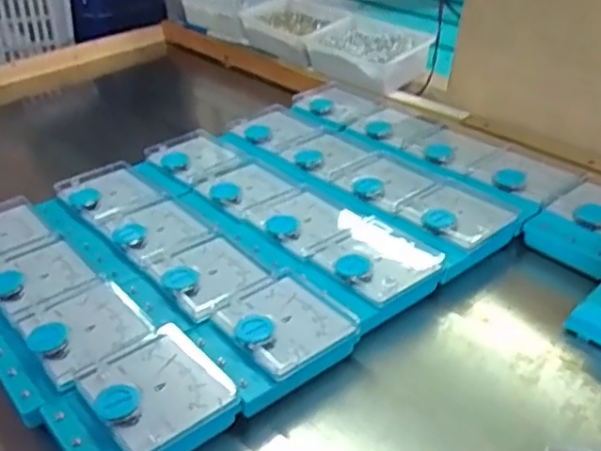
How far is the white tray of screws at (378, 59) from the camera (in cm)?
92.2
